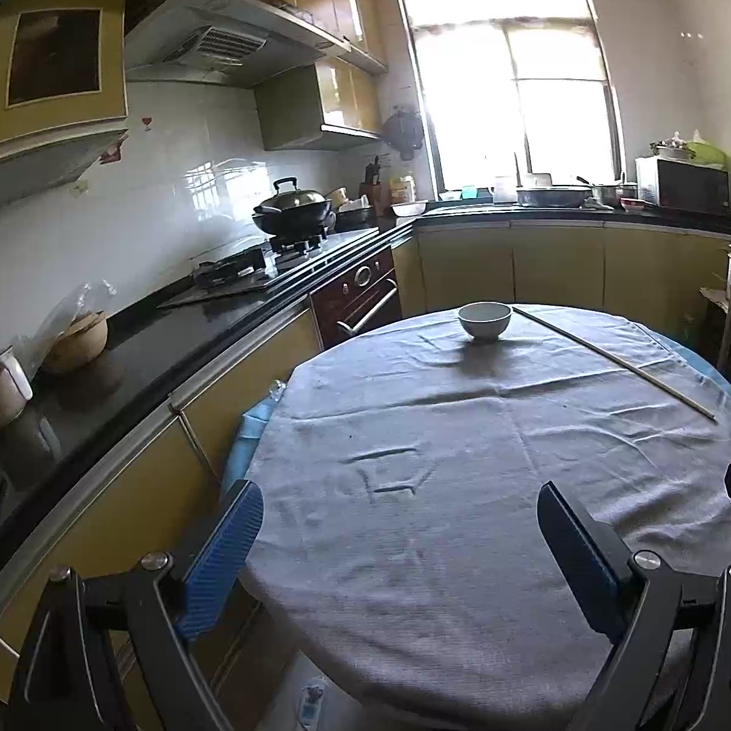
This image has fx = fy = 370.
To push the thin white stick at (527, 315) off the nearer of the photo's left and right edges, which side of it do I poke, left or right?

left

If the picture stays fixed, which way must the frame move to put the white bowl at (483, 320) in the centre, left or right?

right

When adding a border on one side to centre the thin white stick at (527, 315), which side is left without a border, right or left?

left

